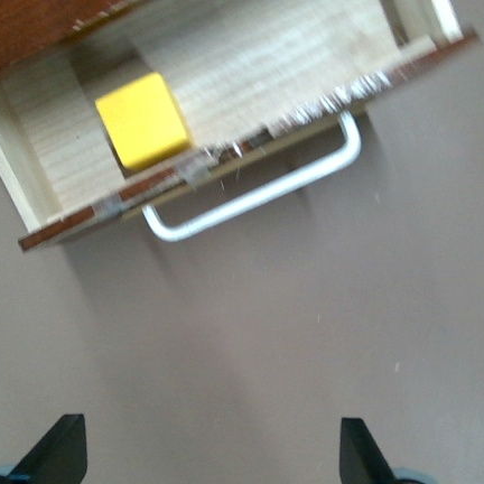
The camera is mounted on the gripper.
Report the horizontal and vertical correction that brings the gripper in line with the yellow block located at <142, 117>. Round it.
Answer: Left by 6 centimetres, up by 15 centimetres
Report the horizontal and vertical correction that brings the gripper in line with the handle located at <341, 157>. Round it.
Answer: Right by 8 centimetres, up by 12 centimetres
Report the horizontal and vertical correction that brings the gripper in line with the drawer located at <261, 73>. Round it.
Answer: Right by 2 centimetres, up by 19 centimetres
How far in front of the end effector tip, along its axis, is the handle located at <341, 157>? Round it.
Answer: About 16 centimetres
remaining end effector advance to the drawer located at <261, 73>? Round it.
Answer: About 20 centimetres
